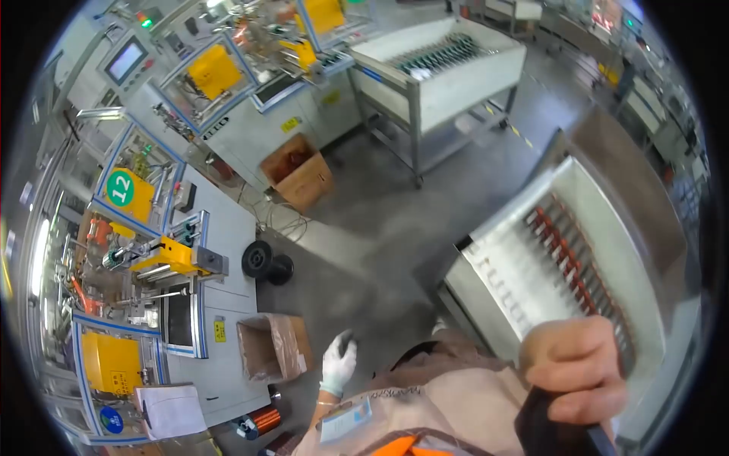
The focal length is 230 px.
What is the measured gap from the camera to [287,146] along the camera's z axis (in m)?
1.588

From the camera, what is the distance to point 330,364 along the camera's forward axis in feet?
1.377

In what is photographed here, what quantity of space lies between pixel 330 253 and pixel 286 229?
44.3 centimetres

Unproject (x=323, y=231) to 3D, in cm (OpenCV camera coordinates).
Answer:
(-25.9, -1.8, 158.9)

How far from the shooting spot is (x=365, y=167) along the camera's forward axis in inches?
68.48

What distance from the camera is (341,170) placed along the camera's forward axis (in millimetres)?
1807

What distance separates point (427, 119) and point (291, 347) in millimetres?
1389

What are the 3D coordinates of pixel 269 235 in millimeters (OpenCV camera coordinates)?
(-714, 11, 1712)

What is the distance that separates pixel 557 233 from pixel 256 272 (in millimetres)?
1543

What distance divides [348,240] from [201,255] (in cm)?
101.8

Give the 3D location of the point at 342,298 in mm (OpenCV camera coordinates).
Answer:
(-116, 377, 1341)

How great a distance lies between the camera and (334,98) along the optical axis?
1.607m

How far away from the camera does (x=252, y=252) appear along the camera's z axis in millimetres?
1357

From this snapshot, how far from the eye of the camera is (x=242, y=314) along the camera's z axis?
1166 mm

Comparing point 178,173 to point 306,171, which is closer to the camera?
point 178,173

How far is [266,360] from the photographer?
108.4 cm

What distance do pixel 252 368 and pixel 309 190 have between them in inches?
48.18

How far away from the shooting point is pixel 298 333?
1215mm

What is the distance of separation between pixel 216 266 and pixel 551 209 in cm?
123.2
